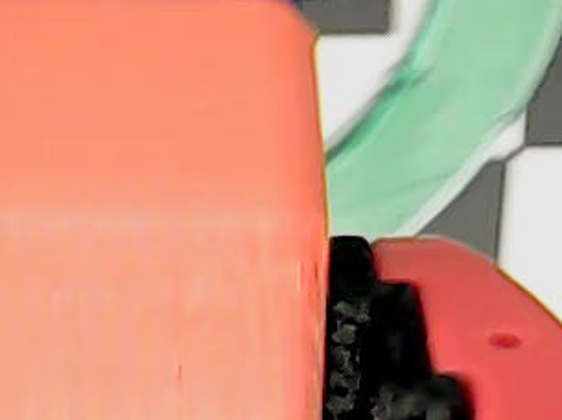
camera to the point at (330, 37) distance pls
97 mm.
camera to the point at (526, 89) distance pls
98 mm.
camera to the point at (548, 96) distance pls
100 mm.
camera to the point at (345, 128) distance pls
100 mm.
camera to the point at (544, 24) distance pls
96 mm.
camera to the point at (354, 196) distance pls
101 mm.
